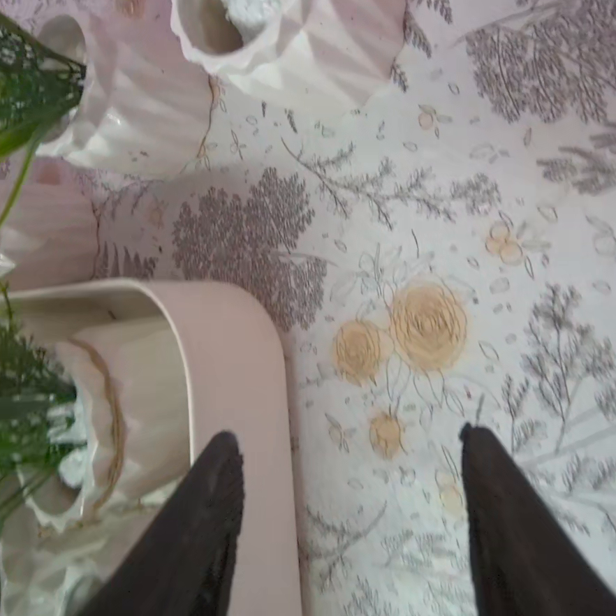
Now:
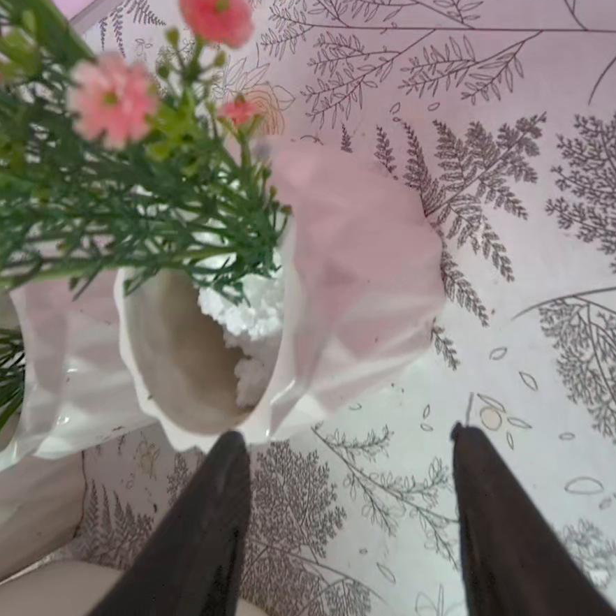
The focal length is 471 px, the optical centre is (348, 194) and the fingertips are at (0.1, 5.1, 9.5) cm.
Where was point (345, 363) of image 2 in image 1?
[332, 19]
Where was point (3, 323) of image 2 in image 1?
[67, 51]
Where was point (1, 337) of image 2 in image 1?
[63, 64]
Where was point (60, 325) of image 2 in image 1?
[113, 48]
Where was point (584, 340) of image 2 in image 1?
[493, 54]
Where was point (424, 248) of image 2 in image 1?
[394, 6]
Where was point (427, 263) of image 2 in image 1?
[394, 18]
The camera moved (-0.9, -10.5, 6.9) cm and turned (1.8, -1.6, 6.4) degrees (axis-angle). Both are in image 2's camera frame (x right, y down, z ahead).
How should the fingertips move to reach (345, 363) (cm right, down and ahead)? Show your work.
Match in image 1: (332, 19)
Lens distortion: small, but non-square pixels can throw off triangulation
Depth: about 13.0 cm
Right of the camera: about -0.1 cm
Down from the camera: about 4.4 cm
From the fingertips = (right, down, depth) - fingertips = (-0.1, 4.4, 13.0) - (0.1, 5.1, 9.5) = (-0.2, -0.7, 3.5) cm
Would closing now pinch that exact spot? no
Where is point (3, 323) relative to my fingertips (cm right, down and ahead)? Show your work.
Match in image 1: (67, 51)
Lens distortion: small, but non-square pixels can throw off triangulation
Depth: about 21.4 cm
Right of the camera: about -15.7 cm
Down from the camera: about 5.5 cm
From the fingertips = (right, down, depth) - fingertips = (-15.7, 5.5, 21.4) - (0.1, 5.1, 9.5) = (-15.8, 0.4, 11.9) cm
Would closing now pinch that exact spot? no
